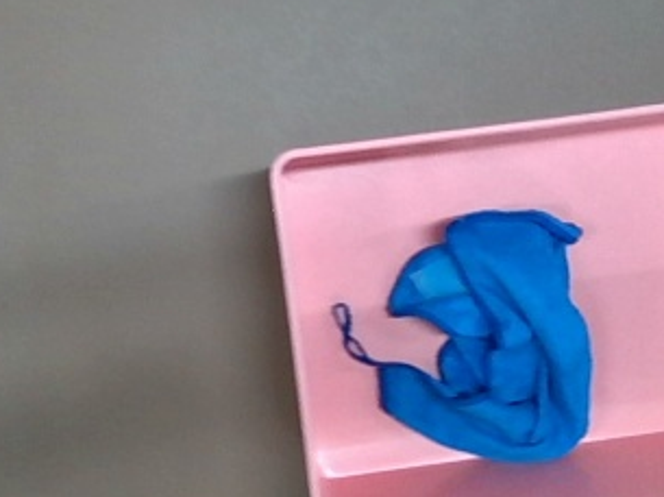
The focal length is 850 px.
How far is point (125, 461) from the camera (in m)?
0.584
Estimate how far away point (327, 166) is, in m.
0.562
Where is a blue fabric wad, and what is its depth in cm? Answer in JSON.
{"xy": [506, 397], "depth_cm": 56.5}
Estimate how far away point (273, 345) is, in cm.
57.8
